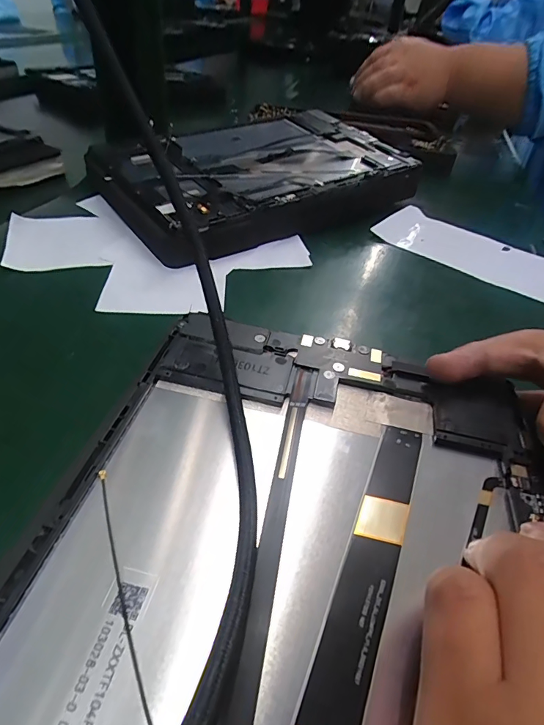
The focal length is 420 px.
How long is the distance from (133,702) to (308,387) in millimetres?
107

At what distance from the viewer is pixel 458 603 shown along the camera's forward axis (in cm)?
8.3

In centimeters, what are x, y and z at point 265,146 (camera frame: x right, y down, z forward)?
(-0.5, -19.0, 36.7)

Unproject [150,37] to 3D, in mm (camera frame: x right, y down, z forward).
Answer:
(-97, -260, 334)

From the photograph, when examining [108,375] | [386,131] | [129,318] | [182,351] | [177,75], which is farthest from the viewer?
[177,75]

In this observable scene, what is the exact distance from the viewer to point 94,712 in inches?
3.60

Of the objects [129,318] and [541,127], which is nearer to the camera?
[129,318]

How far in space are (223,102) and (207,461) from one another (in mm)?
678

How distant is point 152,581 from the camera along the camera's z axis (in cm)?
11.2

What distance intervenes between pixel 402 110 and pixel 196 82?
330 mm

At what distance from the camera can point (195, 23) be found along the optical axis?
1.397 metres

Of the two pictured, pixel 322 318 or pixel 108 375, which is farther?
pixel 322 318

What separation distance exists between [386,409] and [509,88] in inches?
22.34

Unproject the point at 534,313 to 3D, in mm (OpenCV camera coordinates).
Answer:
(168, -31, 267)

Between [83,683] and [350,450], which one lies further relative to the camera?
[350,450]

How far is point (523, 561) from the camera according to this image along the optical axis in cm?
8.3

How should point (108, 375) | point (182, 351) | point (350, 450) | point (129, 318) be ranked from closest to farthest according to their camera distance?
point (350, 450), point (182, 351), point (108, 375), point (129, 318)

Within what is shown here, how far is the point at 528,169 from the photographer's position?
50.7 cm

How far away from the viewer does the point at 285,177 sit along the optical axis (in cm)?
32.6

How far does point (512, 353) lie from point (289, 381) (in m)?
0.088

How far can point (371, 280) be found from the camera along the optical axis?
0.280 meters

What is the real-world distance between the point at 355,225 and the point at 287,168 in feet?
0.234

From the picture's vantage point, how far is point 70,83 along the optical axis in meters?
0.549
